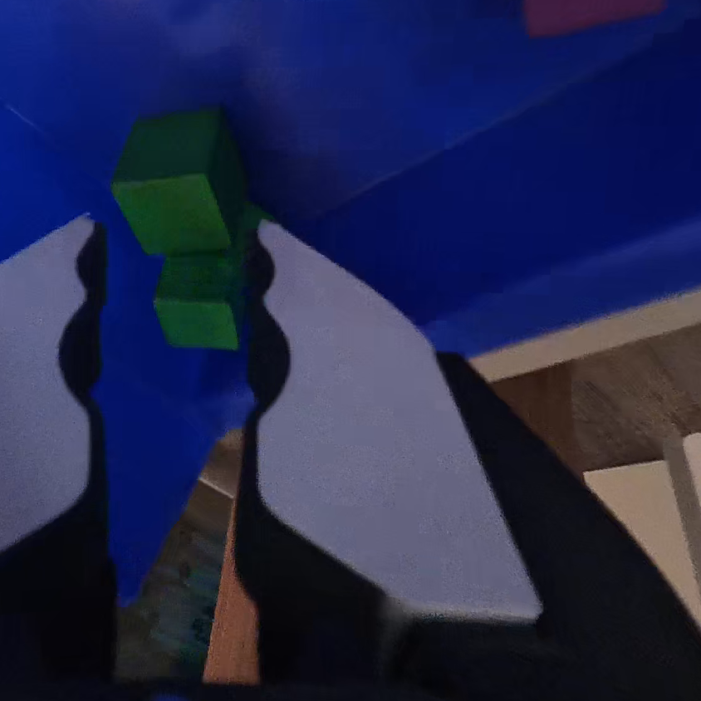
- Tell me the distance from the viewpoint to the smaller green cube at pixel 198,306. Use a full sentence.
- The range from the camera to the smaller green cube at pixel 198,306 is 15.8 centimetres.
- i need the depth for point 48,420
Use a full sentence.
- The distance from the camera to point 48,420 comes out to 7.5 centimetres.
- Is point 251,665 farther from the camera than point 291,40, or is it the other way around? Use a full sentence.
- Depth comparison of point 251,665 and point 291,40: the farther is point 251,665.
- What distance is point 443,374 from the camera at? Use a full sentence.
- Point 443,374 is at a depth of 9.6 centimetres.
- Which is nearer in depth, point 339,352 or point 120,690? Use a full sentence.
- For point 339,352 versus point 120,690, closer to the camera is point 120,690.
